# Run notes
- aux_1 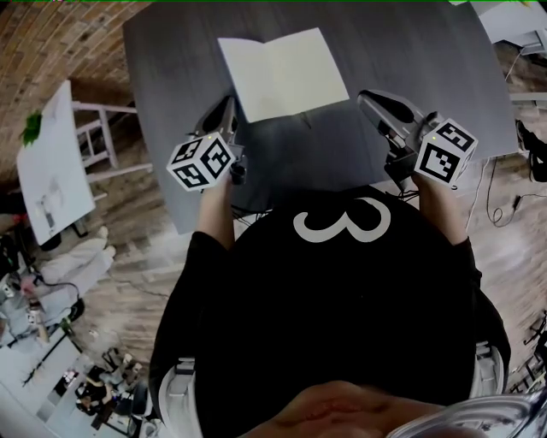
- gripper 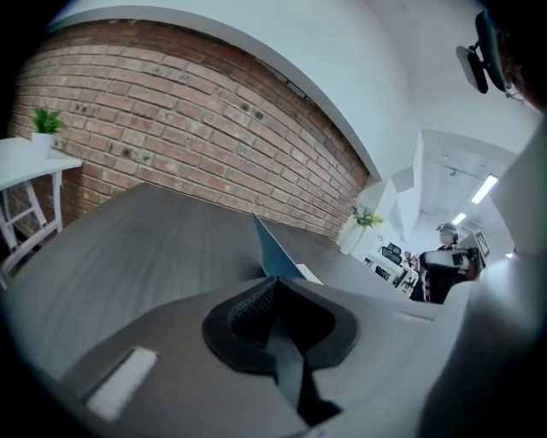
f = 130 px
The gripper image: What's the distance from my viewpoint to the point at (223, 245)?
30.0 cm
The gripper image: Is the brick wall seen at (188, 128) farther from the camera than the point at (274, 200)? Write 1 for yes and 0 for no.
0
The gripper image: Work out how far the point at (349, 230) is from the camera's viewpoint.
107.6 cm
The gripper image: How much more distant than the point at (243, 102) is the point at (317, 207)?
42.8 cm
